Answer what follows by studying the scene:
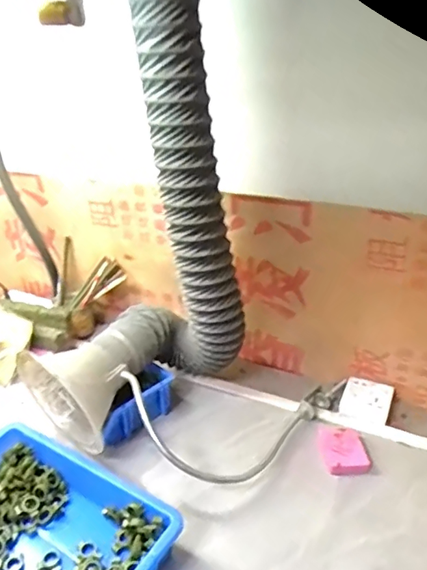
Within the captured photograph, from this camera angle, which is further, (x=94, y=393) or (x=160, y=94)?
(x=94, y=393)

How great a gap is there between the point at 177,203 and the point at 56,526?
547 mm

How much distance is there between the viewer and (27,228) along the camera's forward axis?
1176mm

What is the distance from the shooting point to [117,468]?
91.7cm

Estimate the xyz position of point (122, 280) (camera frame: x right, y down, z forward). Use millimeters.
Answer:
(-216, -10, 1205)

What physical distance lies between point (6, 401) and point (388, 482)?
78.3 cm

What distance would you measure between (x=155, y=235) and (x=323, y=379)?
0.474 meters

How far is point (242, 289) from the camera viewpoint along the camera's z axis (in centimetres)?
107.1

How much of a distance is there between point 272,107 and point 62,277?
23.35 inches

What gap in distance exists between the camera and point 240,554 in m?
0.755

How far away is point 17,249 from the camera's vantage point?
125.0 centimetres

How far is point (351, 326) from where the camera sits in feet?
3.349

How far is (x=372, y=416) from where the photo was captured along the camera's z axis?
98.1 centimetres

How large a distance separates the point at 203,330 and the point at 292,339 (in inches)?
9.72

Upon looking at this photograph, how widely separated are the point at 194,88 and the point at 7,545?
0.740 meters

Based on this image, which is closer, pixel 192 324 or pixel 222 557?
pixel 222 557

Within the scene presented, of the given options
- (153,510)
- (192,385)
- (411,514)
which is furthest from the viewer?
(192,385)

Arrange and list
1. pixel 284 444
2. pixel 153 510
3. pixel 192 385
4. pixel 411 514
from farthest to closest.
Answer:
pixel 192 385 > pixel 284 444 > pixel 411 514 > pixel 153 510

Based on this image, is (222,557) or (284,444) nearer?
(222,557)

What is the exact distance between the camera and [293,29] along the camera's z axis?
3.248 ft

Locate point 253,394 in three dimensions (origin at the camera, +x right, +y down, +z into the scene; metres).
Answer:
(0.085, 0.234, 1.086)

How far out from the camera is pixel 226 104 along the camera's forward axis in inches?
38.27

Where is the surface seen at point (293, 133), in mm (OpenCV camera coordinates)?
(162, -307, 1070)
